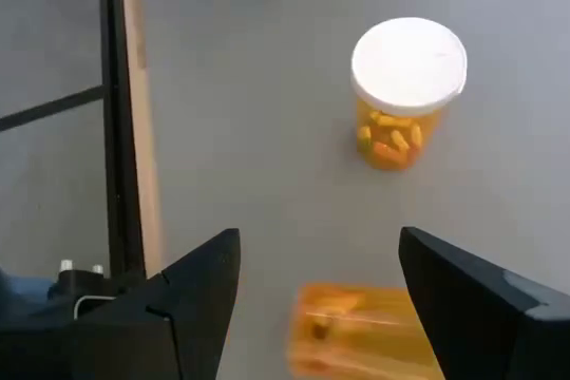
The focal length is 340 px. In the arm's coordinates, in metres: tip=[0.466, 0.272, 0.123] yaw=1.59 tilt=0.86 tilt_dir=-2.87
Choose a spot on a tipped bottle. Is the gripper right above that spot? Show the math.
Tipped bottle: at (356, 333)
Where the gripper would land: (354, 285)
Offset right in the picture ≈ 0.002 m
Offset up in the picture ≈ -0.022 m
Picture right, in the arm's axes = (cos(yaw), sin(yaw)) = (cos(1.59), sin(1.59)) = (-0.019, 1.000)
Picture up, in the arm's axes = (-sin(yaw), cos(yaw)) = (-1.000, -0.019)
Move = offset right × picture right + offset up × picture up = 0.002 × (-0.019, 1.000) + (-0.022) × (-1.000, -0.019) = (0.022, 0.002) m
Target = tip + move = (0.466, 0.272) + (0.022, 0.002) = (0.488, 0.274) m
Distance to move = √(0.022² + 0.002²) = 0.022 m
Lined up (within 0.02 m)? 0.022 ≥ 0.02, so no
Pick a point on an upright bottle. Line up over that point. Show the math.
Upright bottle: at (405, 84)
Where the gripper would land: (354, 285)
Offset right in the picture ≈ 0.032 m
Offset up in the picture ≈ 0.059 m
Picture right, in the arm's axes = (cos(yaw), sin(yaw)) = (cos(1.59), sin(1.59)) = (-0.019, 1.000)
Picture up, in the arm's axes = (-sin(yaw), cos(yaw)) = (-1.000, -0.019)
Move = offset right × picture right + offset up × picture up = 0.032 × (-0.019, 1.000) + 0.059 × (-1.000, -0.019) = (-0.060, 0.031) m
Target = tip + move = (0.466, 0.272) + (-0.060, 0.031) = (0.406, 0.303) m
Distance to move = √((-0.060)² + 0.031²) = 0.068 m
Lined up already (within 0.02 m)? 0.068 ≥ 0.02, so no
